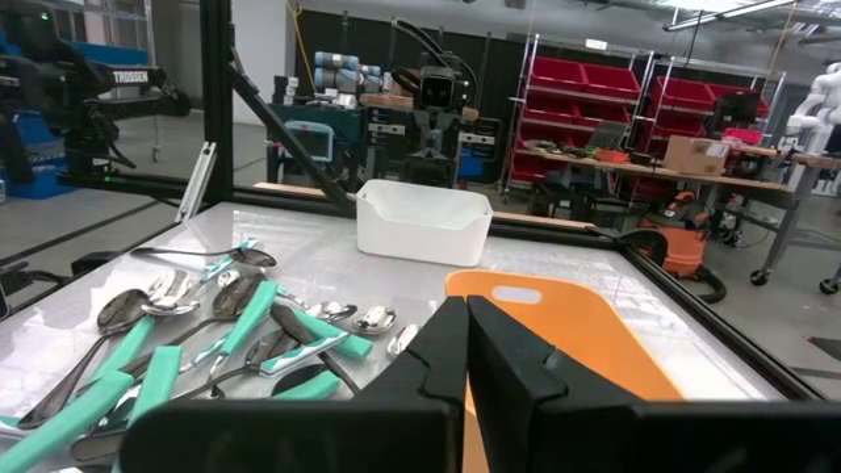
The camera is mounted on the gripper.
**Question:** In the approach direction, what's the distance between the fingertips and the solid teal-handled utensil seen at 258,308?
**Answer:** Around 0.254m to go.

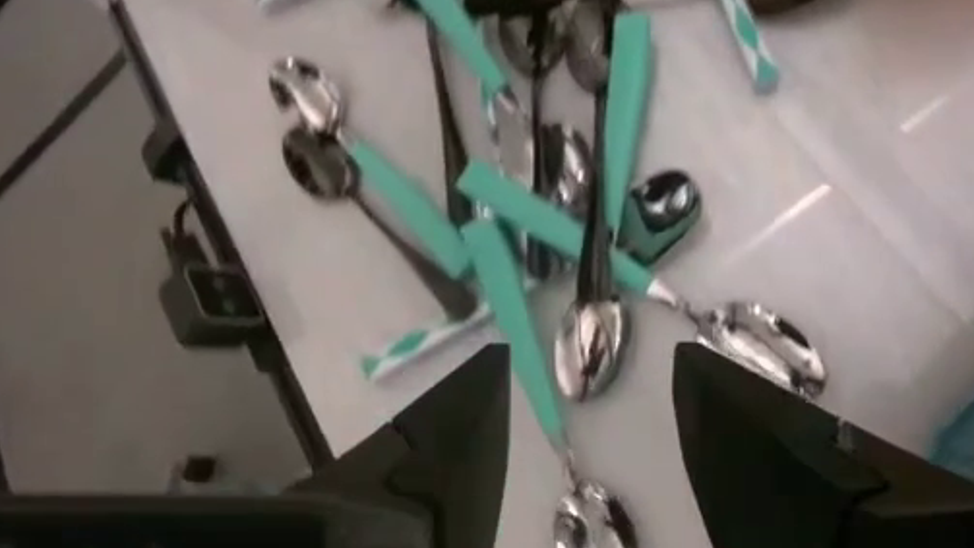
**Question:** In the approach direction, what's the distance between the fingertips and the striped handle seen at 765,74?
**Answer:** Around 0.209m to go.

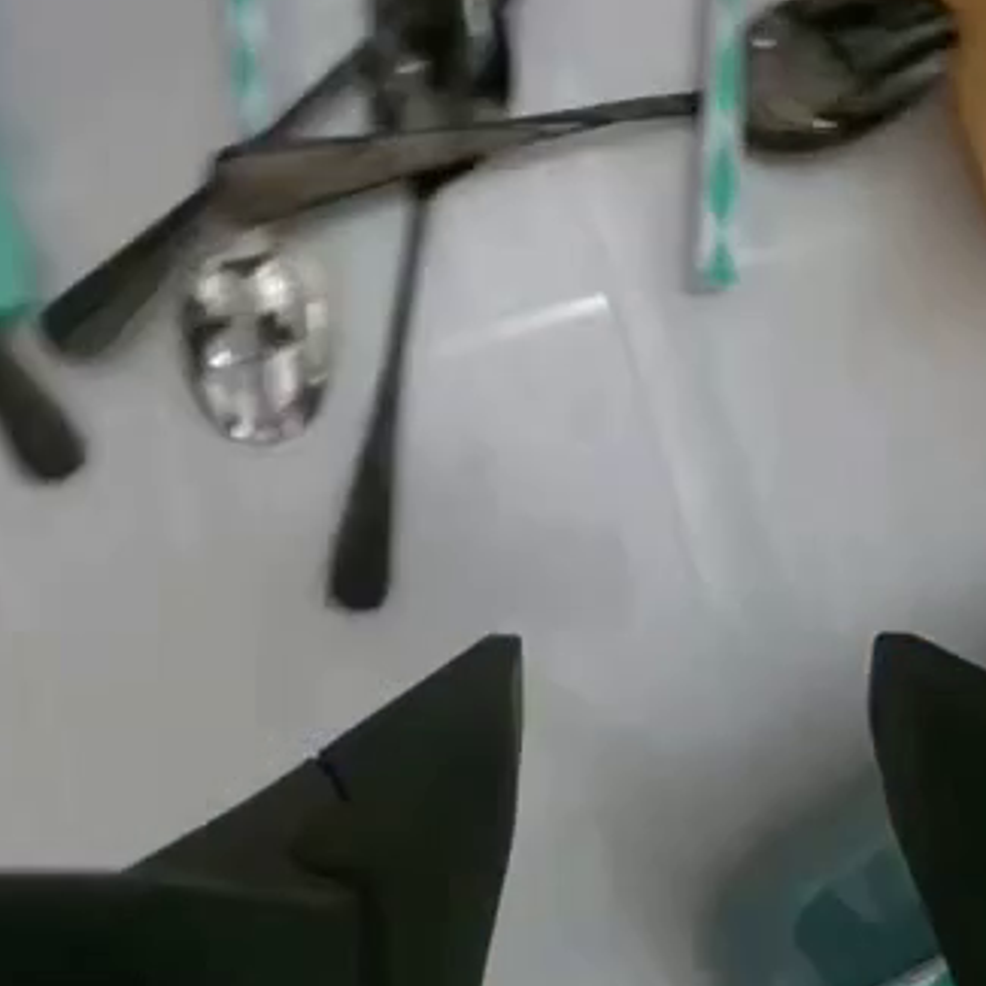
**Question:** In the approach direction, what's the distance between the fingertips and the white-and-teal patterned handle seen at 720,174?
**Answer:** Around 0.189m to go.

